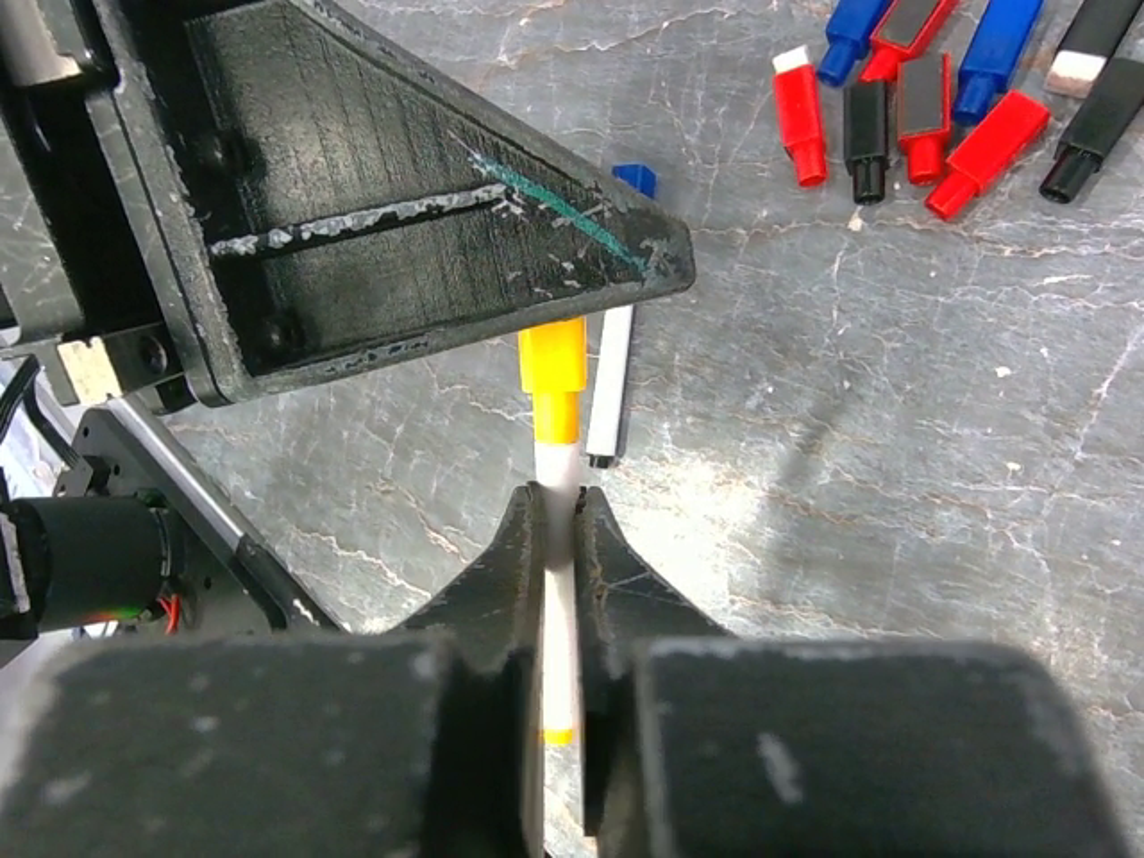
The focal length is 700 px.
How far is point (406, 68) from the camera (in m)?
0.110
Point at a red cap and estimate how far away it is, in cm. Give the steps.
Position in the image: (796, 84)
Edge pixels: (792, 50), (808, 187)
Apparent size = √((808 - 792)² + (187 - 50)²) = 138 px
True size ≈ 4.3 cm
Distance = focal length · true size / apparent size = 700 · 4.3 / 138 = 21.8 cm
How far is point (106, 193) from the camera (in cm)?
10.7
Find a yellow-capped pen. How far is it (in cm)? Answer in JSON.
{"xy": [555, 349], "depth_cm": 13.2}
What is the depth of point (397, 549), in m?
0.291
